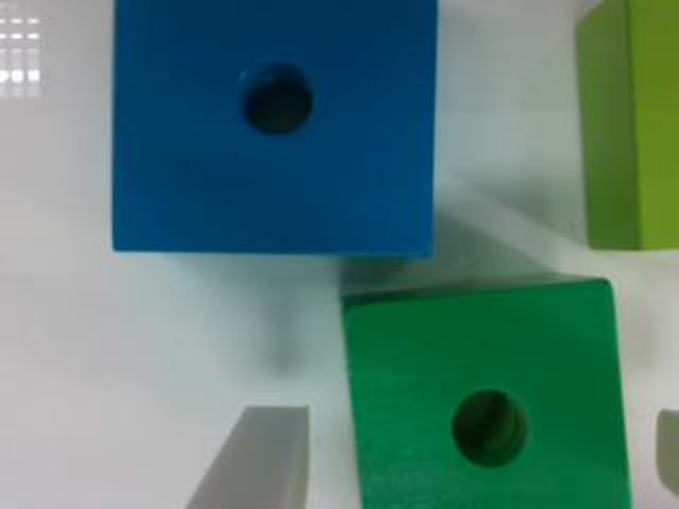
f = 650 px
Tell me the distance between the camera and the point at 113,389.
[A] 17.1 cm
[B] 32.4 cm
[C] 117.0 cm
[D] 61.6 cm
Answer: [A] 17.1 cm
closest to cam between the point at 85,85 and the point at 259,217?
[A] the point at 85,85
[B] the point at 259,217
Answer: [B] the point at 259,217
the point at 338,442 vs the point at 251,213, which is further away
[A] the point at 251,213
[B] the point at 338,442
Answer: [B] the point at 338,442
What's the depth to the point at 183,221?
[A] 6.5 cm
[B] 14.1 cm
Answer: [B] 14.1 cm
